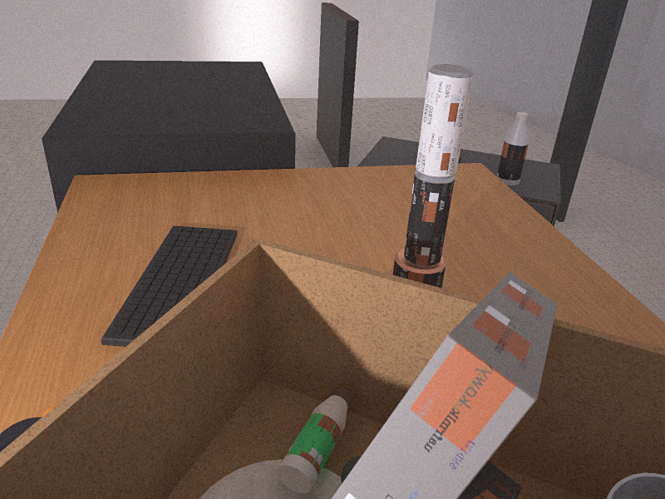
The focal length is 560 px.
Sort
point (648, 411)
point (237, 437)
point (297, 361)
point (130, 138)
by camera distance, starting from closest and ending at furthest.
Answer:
point (648, 411) → point (237, 437) → point (297, 361) → point (130, 138)

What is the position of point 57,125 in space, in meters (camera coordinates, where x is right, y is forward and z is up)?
(-0.678, 1.395, 0.307)

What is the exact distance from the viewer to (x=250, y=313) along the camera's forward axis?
2.302 ft

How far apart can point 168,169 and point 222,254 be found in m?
0.475

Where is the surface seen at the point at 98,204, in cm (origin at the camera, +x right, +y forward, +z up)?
(-50.9, 122.9, 9.9)

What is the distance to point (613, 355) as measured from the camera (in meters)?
0.556

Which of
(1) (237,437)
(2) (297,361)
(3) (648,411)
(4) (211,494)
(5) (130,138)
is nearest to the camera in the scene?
(3) (648,411)

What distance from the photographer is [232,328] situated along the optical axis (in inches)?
26.18

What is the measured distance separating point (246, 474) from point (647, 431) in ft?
1.406

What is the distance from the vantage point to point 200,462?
66.1 cm

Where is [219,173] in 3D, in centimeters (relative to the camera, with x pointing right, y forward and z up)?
(-28.3, 141.0, 19.0)

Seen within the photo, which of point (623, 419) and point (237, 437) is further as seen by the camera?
point (237, 437)

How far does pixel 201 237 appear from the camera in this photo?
1.094 m

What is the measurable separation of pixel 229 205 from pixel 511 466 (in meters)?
0.813

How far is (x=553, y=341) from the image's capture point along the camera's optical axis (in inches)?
22.67

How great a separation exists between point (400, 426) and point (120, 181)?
1169mm

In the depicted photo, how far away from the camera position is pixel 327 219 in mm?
1221

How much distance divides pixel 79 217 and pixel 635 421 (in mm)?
1053

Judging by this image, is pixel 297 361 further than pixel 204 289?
Yes

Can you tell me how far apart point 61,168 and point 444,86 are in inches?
41.41

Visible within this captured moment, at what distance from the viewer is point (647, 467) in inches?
23.51

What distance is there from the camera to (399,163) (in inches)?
67.92

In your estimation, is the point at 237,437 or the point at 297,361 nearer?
the point at 237,437
